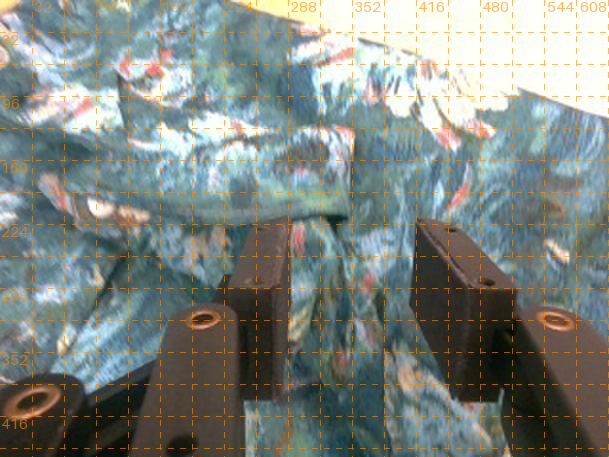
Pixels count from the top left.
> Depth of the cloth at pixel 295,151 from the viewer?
~17.3 cm
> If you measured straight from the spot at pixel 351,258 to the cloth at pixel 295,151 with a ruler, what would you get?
~5.2 cm
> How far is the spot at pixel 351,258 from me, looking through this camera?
~15.3 cm
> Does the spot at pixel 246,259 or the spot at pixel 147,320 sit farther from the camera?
The spot at pixel 147,320
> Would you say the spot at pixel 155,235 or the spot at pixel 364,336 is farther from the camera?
The spot at pixel 155,235
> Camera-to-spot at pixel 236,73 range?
~21.7 cm
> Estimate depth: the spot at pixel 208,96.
~21.5 cm
